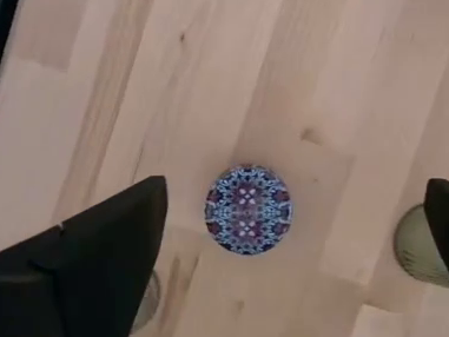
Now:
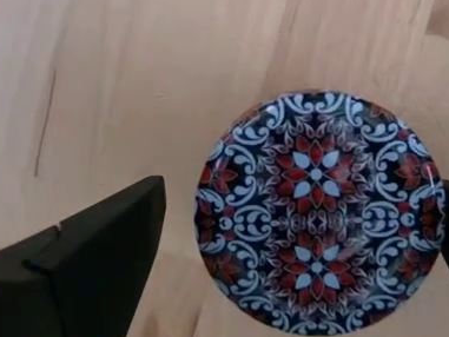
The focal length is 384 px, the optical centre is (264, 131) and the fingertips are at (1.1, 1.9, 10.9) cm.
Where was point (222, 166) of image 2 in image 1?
[215, 192]
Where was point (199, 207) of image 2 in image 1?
[207, 206]
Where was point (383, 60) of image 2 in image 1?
[281, 149]
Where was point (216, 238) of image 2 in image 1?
[212, 217]
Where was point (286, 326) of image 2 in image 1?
[235, 250]
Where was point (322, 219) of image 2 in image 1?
[248, 211]
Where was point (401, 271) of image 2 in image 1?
[276, 231]
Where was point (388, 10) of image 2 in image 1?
[285, 127]
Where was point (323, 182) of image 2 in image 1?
[249, 199]
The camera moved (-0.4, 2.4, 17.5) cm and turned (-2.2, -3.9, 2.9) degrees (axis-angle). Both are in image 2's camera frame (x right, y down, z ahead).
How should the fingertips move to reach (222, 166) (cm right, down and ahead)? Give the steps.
In image 1: (215, 192)
Lens distortion: small, but the shift is too small to rely on once the turn is undone
Depth ≈ 9.1 cm
Right of the camera = (x - centre x) · depth / focal length = (222 - 264) · 9.1 / 384 = -1.0 cm
Down from the camera = (y - centre y) · depth / focal length = (166 - 131) · 9.1 / 384 = 0.8 cm
From the fingertips = (right, down, depth) - fingertips = (-1.0, 0.8, 9.1) - (1.1, 1.9, 10.9) = (-2.1, -1.1, -1.8) cm
Is that point where the fingertips would close? maybe
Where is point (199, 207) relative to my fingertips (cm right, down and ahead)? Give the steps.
In image 1: (207, 206)
Lens distortion: small
With the camera's turn undone = (207, 206) rotated by (2.2, 3.9, -2.9) degrees = (237, 192)
Shift in x = 237 - 199 = 38 px
Pixels from centre = 237 - 264 = -27 px
Depth = (focal length · move right - pixels from centre · move ahead) / shift = (384 · (-0.4) - (-27) · 17.5) / 38 = (-153.6 - (-472.5)) / 38 = 318.9 / 38 = 8.4 cm
Right of the camera = (x - centre x) · depth / focal length = (199 - 264) · 8.4 / 384 = -1.4 cm
Down from the camera = (y - centre y) · depth / focal length = (207 - 131) · 8.4 / 384 = 1.7 cm
From the fingertips = (right, down, depth) - fingertips = (-1.4, 1.7, 8.4) - (1.1, 1.9, 10.9) = (-2.5, -0.2, -2.5) cm
Is that point where the fingertips would close? maybe
